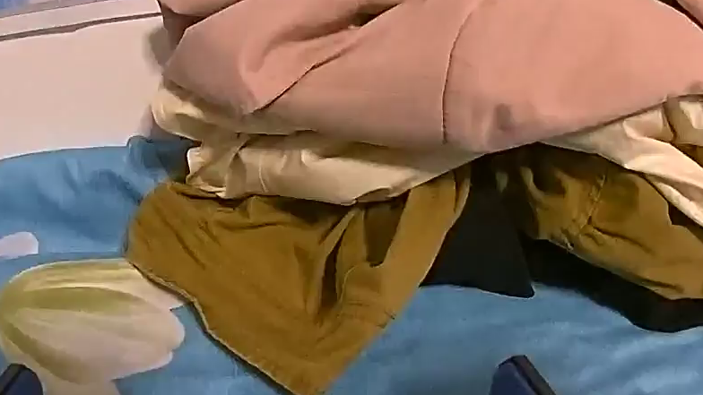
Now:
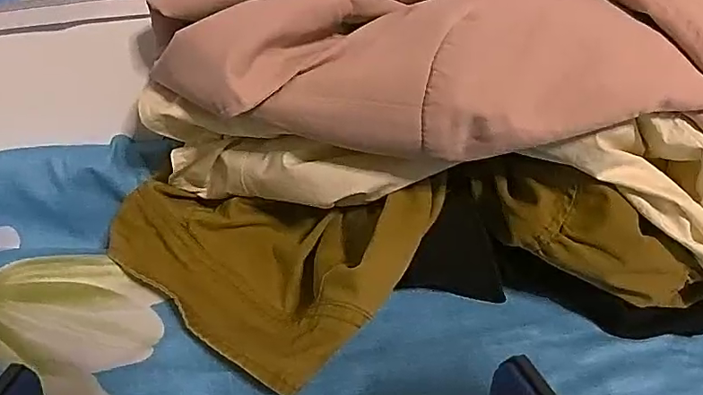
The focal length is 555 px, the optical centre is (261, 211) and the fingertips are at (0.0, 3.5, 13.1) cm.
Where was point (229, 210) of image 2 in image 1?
[248, 210]
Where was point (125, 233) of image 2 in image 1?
[144, 235]
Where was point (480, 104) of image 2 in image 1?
[502, 92]
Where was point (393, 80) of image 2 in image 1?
[411, 70]
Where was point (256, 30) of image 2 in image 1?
[269, 24]
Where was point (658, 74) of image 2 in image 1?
[684, 57]
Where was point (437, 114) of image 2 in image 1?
[458, 104]
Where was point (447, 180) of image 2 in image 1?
[471, 173]
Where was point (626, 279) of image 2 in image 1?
[656, 271]
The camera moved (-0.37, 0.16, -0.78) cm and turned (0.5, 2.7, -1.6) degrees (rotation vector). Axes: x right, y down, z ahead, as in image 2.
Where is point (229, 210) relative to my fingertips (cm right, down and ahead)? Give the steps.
Same point in image 1: (248, 210)
Lens distortion: small
Without the rotation = (248, 210) rotated by (-0.5, -2.7, 1.6) degrees = (222, 214)
Disparity in x = 222 − 229 = -7 px, too small to triangulate
Depth by eye ≈ 33.0 cm
Right of the camera = (x − centre x) × depth / focal length = (229 − 261) × 33.0 / 555 = -1.9 cm
Down from the camera = (y − centre y) × depth / focal length = (210 − 211) × 33.0 / 555 = -0.1 cm
Offset = (right, down, depth) − fingertips = (-1.9, -0.1, 33.0) − (0.0, 3.5, 13.1) = (-1.9, -3.6, 19.9) cm
Between the fingers? no
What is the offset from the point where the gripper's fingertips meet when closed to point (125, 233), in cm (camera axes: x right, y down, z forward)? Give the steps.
Same point in image 1: (144, 235)
Lens distortion: small
Without the rotation = (144, 235) rotated by (-0.5, -2.7, 1.6) degrees = (116, 236)
Disparity in x = 116 − 125 = -9 px, too small to triangulate
Depth by eye ≈ 34.2 cm
Right of the camera = (x − centre x) × depth / focal length = (125 − 261) × 34.2 / 555 = -8.4 cm
Down from the camera = (y − centre y) × depth / focal length = (233 − 211) × 34.2 / 555 = 1.4 cm
Offset = (right, down, depth) − fingertips = (-8.4, 1.4, 34.2) − (0.0, 3.5, 13.1) = (-8.4, -2.1, 21.1) cm
Between the fingers? no
